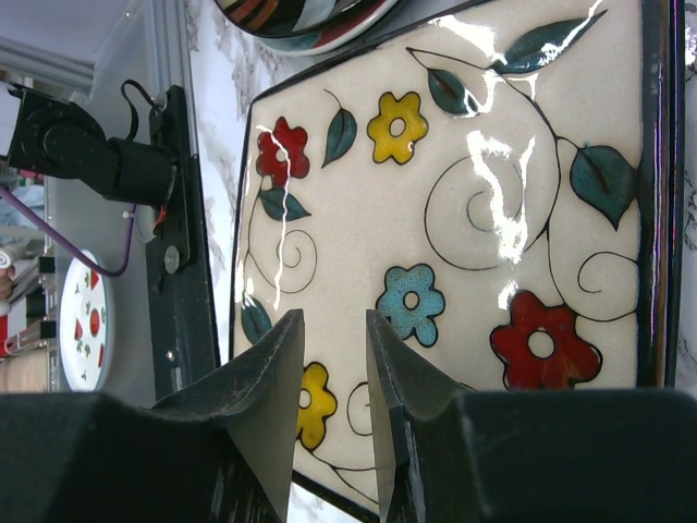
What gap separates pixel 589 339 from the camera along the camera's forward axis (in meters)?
0.133

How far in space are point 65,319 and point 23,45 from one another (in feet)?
1.346

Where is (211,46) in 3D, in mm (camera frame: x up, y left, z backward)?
(217, 139, -423)

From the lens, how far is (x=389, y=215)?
0.651 feet

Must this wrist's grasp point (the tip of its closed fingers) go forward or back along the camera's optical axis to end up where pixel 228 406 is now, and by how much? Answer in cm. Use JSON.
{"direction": "back", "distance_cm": 7.9}

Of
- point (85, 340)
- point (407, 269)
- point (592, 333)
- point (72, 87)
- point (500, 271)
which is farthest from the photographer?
point (72, 87)

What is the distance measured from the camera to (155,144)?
0.479 meters

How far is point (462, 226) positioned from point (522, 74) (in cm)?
6.0

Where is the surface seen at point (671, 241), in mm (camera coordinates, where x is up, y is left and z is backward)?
(6, -92, -121)

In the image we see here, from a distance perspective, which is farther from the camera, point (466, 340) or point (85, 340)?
point (85, 340)

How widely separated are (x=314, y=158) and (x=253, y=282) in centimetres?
8.1

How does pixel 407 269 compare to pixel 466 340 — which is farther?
pixel 407 269

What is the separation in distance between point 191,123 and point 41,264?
514mm

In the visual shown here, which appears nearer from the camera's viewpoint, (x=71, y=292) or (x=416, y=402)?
(x=416, y=402)

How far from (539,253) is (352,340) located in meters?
0.097

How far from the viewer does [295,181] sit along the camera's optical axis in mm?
243

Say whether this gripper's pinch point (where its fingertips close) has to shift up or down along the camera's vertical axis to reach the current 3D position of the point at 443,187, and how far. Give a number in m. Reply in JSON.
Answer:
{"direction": "up", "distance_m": 0.051}

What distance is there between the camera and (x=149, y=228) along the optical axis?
19.51 inches

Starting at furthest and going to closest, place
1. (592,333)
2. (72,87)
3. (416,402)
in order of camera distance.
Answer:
(72,87), (592,333), (416,402)

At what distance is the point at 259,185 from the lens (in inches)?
10.12

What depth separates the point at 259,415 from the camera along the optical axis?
7.8 centimetres

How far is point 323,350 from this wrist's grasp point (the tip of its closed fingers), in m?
0.076

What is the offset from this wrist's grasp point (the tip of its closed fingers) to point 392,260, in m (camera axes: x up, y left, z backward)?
(0.021, -0.025, -0.046)

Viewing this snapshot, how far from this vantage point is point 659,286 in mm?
120

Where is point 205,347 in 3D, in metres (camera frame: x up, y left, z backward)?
(-0.080, 0.140, -0.410)

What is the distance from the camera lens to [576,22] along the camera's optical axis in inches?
5.54

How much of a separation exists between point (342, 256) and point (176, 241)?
0.282 meters
